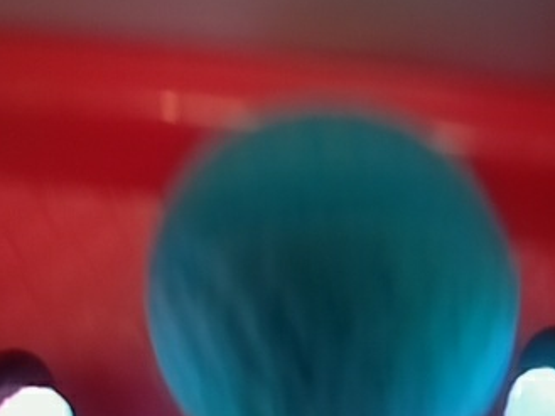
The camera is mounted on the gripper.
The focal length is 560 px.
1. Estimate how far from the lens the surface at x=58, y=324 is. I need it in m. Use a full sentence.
In this image, the depth of the surface at x=58, y=324 is roughly 0.093 meters.
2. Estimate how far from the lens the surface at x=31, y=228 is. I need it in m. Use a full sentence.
In this image, the depth of the surface at x=31, y=228 is roughly 0.095 meters.
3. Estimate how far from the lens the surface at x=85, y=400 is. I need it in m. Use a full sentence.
In this image, the depth of the surface at x=85, y=400 is roughly 0.092 meters.
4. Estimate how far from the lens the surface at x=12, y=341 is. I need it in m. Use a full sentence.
In this image, the depth of the surface at x=12, y=341 is roughly 0.092 meters.
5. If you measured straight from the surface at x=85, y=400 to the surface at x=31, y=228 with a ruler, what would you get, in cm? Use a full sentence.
The direct distance between the surface at x=85, y=400 and the surface at x=31, y=228 works out to 3.1 centimeters.
